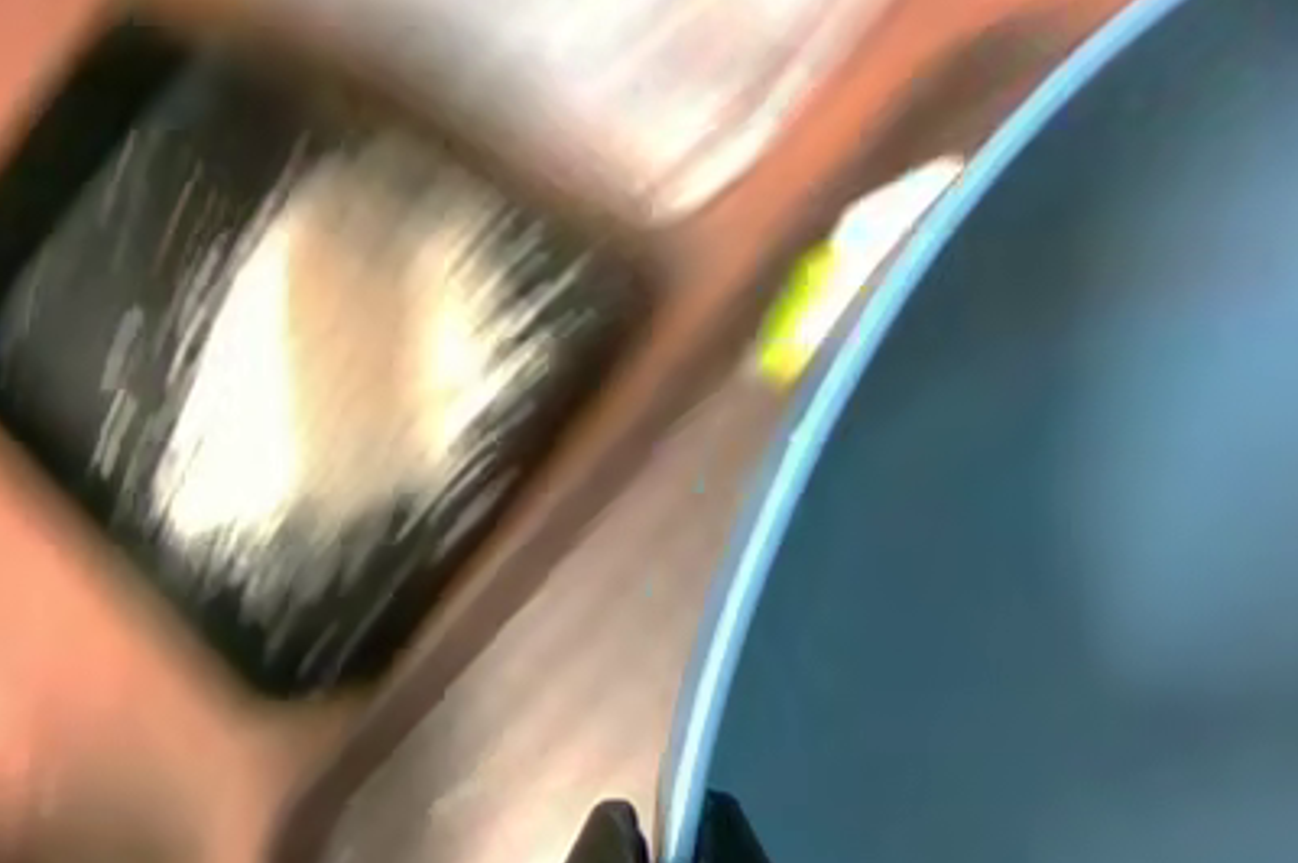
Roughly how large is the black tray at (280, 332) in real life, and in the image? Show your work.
True size ≈ 20.4 cm
Edge pixels: (104, 529), (419, 120)
Apparent size = sqrt((419 - 104)^2 + (529 - 120)^2) = 516 px
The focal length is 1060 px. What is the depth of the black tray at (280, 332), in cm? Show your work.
Depth = focal length * true size / apparent size = 1060 * 20.4 / 516 = 41.9 cm
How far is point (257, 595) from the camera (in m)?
0.39
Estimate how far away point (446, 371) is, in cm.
38.7
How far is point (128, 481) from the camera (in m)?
0.41
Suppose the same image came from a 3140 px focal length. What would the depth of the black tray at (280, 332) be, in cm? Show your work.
Depth = focal length * true size / apparent size = 3140 * 20.4 / 516 = 124.1 cm
